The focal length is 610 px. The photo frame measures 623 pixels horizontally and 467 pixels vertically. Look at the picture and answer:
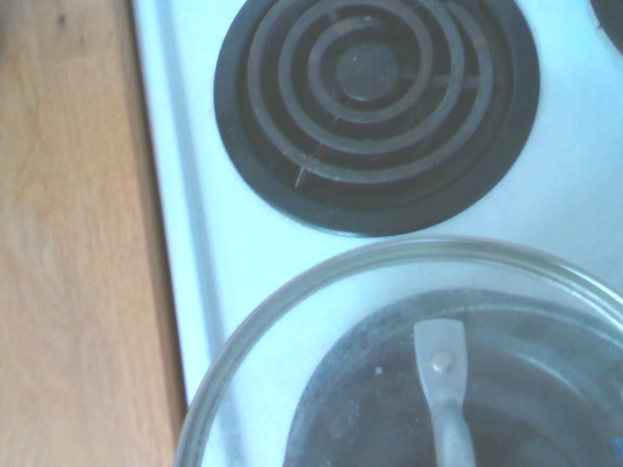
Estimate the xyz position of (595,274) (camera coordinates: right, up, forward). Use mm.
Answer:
(147, -21, 319)

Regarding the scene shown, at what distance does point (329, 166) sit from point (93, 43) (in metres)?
0.164

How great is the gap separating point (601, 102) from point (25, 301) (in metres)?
0.336

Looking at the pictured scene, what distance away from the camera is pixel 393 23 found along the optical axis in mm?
353

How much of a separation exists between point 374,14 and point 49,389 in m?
0.277

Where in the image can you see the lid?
(288,321)

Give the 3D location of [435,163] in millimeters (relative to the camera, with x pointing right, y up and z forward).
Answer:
(67, 38, 328)

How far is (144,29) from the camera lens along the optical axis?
371 mm

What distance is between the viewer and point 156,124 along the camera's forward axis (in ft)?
1.181

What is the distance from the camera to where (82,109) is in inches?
14.19

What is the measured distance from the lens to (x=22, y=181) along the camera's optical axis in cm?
35.6

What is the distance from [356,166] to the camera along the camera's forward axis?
0.339 m

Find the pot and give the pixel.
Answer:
(370, 413)

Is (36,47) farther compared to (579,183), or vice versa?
(36,47)

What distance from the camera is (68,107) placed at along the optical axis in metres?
0.362

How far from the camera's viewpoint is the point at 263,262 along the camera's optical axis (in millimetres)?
337

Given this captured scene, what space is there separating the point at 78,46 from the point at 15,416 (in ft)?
0.704

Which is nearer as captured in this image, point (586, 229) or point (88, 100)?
point (586, 229)
